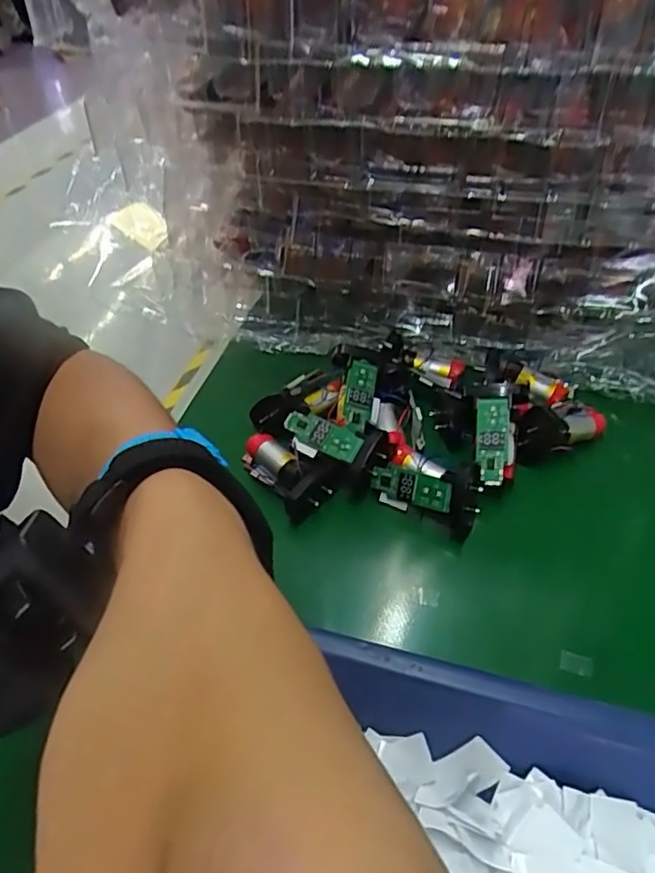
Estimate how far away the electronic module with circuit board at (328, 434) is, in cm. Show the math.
Edge pixels: (284, 423), (357, 453)
Real span ≈ 4.0 cm
Apparent span = √((357 − 284)² + (453 − 423)²) = 79 px
Focal length ≈ 620 px
Depth = focal length × real span ÷ apparent span = 620 × 4.0 ÷ 79 = 31.4 cm
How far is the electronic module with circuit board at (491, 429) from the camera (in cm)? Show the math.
Edge pixels: (489, 384), (497, 487)
Real span ≈ 5.0 cm
Apparent span = √((497 − 489)² + (487 − 384)²) = 103 px
Depth = focal length × real span ÷ apparent span = 620 × 5.0 ÷ 103 = 30.1 cm
